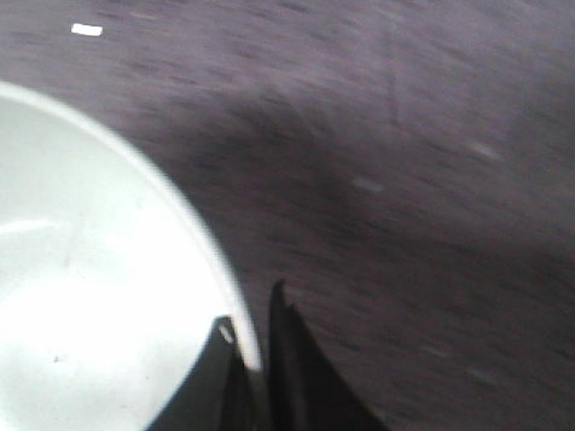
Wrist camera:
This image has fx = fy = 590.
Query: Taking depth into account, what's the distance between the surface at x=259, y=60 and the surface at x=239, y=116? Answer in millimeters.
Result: 21 millimeters
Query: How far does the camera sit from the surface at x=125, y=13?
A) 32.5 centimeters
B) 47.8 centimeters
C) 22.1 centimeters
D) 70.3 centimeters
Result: C)
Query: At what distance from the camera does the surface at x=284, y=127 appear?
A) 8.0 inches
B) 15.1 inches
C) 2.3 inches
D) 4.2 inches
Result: A)
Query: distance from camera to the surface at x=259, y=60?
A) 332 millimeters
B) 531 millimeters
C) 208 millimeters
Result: C)
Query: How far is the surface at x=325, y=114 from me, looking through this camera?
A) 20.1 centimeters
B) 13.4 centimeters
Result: A)
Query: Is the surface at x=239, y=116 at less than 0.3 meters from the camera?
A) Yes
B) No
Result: A)
